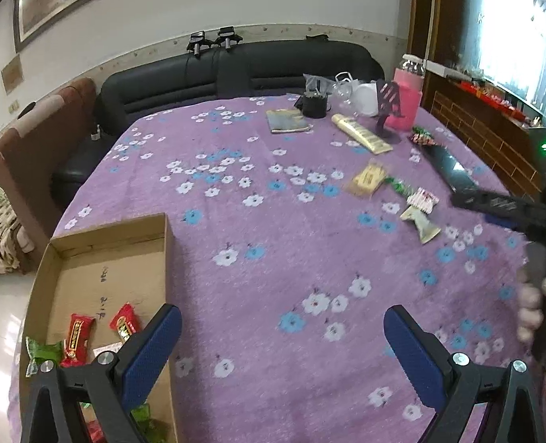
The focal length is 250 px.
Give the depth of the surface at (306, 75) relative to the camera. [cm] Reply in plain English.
The surface at (306, 75) has a depth from the camera of 108.3 cm.
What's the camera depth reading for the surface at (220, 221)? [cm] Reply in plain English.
From the lens, the surface at (220, 221) is about 30.0 cm away.
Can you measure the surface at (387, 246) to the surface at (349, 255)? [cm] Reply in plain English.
The distance separating the surface at (387, 246) and the surface at (349, 255) is roughly 5.1 cm.
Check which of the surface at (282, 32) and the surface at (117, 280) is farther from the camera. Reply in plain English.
Of the surface at (282, 32) and the surface at (117, 280), the more remote from the camera is the surface at (282, 32).
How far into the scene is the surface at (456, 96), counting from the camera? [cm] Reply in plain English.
The range from the camera to the surface at (456, 96) is 84.0 cm.
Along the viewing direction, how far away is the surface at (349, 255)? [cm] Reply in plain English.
The camera is separated from the surface at (349, 255) by 25.9 cm.
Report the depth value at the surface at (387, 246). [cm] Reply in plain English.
From where the picture was taken, the surface at (387, 246) is about 26.4 cm away.
